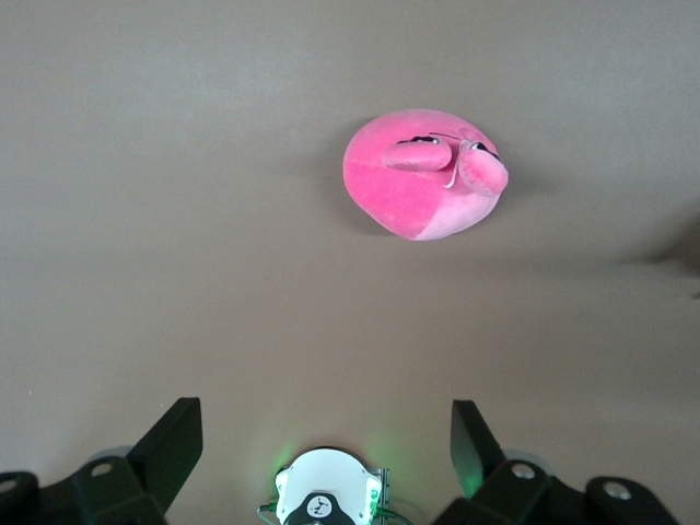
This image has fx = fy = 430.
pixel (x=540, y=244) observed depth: 57.3 centimetres.
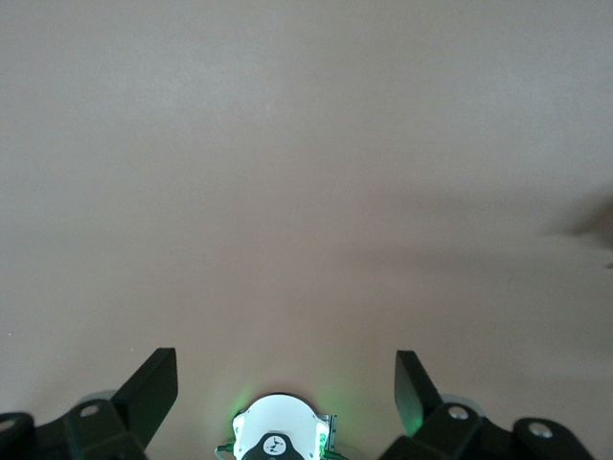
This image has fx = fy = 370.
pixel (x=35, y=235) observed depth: 63.1 centimetres.
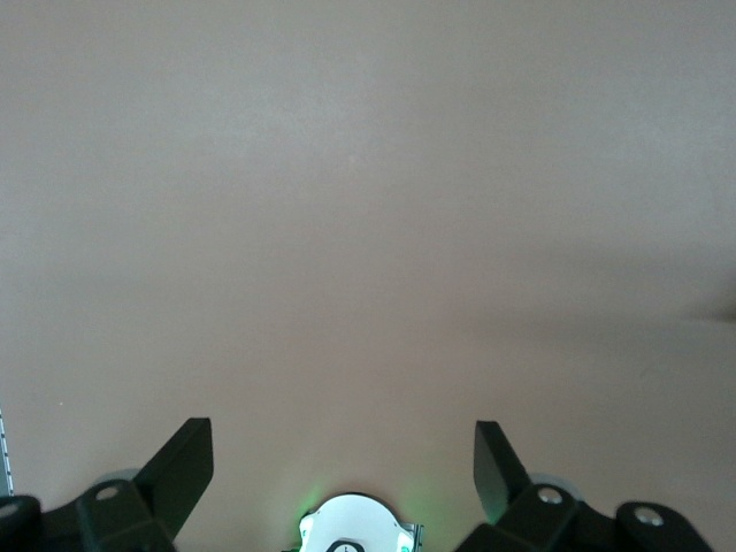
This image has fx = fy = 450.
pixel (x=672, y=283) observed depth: 54.9 centimetres.
